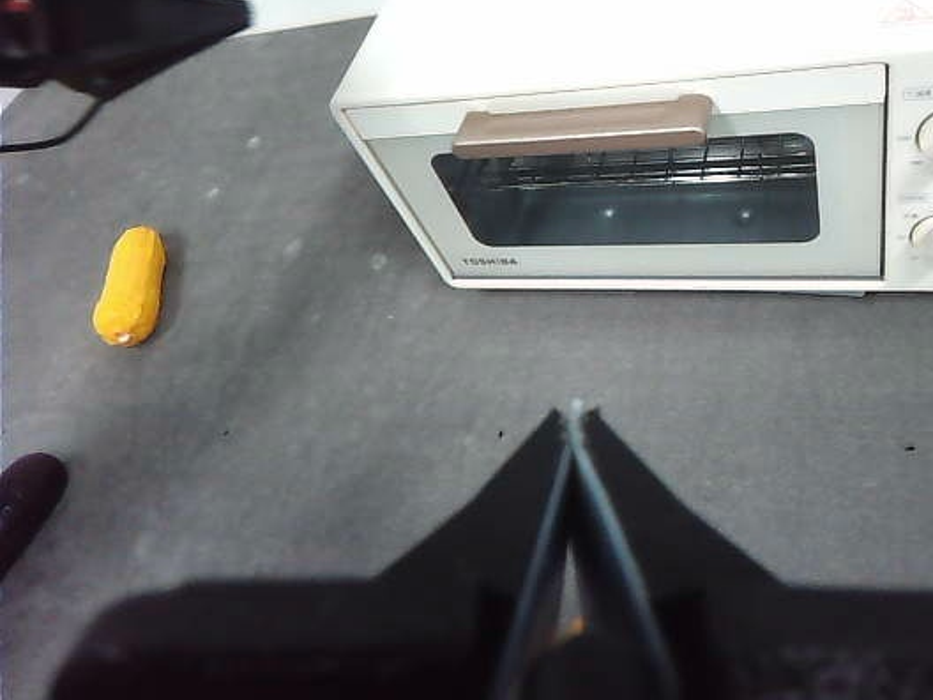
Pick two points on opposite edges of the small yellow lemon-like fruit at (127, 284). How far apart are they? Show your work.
Physical span ≈ 4.4 cm
Opposite edges: (107, 278), (159, 295)
Span in pixels = √((159 − 107)² + (295 − 278)²) = 55 px
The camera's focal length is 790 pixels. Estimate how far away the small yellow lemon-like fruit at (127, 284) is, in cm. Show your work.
Depth = focal length × physical span ÷ span in pixels = 790 × 4.4 ÷ 55 = 63.2 cm
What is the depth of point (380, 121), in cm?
45.4
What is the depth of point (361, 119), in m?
0.456
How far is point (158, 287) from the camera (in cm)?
68.5
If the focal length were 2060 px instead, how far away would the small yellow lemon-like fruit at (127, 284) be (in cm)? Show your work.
Depth = focal length × physical span ÷ span in pixels = 2060 × 4.4 ÷ 55 = 164.8 cm
